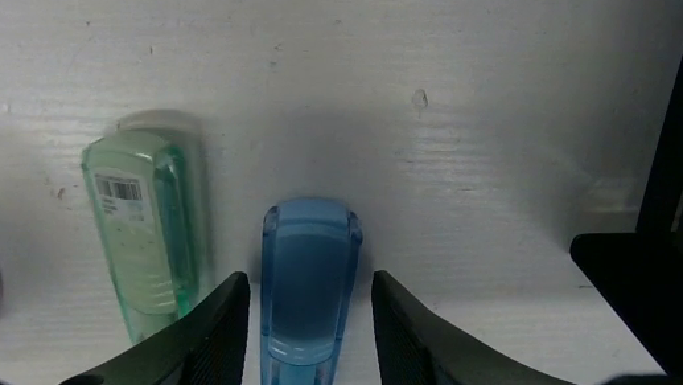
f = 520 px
depth at the stubby blue marker @ 312,236:
5.3 inches.
